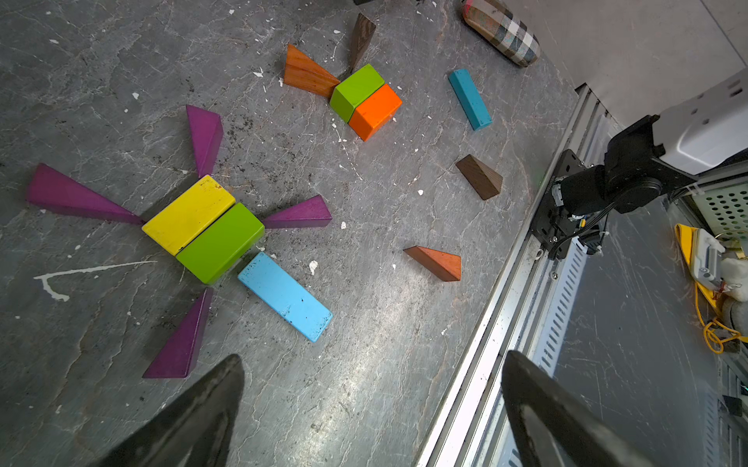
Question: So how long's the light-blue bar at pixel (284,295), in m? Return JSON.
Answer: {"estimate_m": 0.086}

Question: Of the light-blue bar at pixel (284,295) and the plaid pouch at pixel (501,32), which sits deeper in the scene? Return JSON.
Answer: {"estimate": "plaid pouch"}

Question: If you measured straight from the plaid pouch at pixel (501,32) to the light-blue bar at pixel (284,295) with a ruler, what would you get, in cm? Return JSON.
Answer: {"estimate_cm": 51.4}

